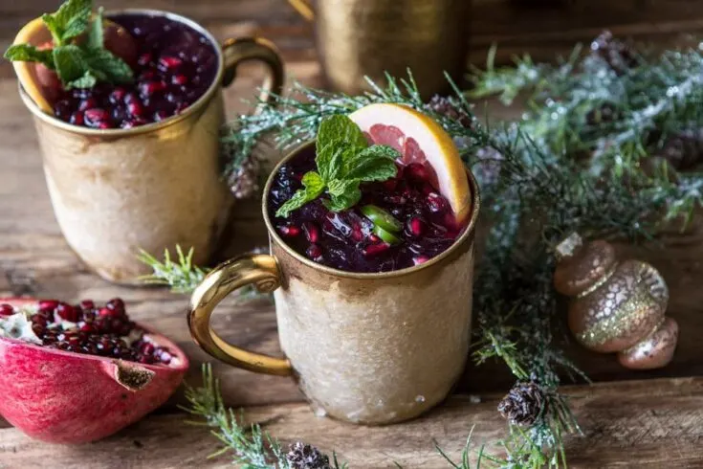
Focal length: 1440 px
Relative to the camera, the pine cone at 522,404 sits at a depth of 60.9 centimeters.
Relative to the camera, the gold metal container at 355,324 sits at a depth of 59.6 centimeters.
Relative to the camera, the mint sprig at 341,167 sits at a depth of 59.5 centimeters.
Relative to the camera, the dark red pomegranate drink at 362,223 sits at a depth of 59.4 centimeters.
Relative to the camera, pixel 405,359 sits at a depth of 61.3 centimeters.
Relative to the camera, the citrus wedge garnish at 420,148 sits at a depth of 61.1 centimeters.
